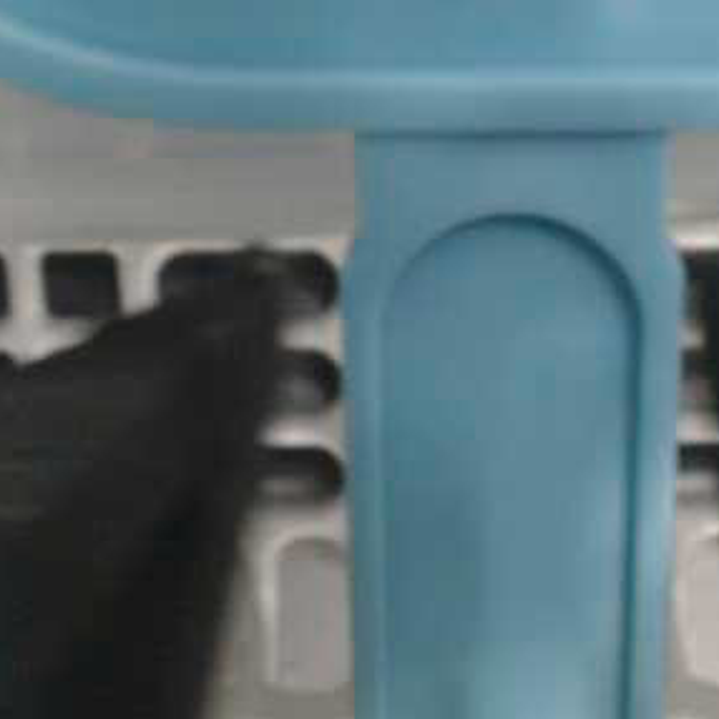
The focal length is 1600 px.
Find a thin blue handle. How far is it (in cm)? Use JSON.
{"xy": [509, 468], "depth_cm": 12.4}
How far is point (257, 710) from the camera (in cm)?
21.3
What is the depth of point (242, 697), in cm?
21.4
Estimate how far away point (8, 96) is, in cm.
11.9
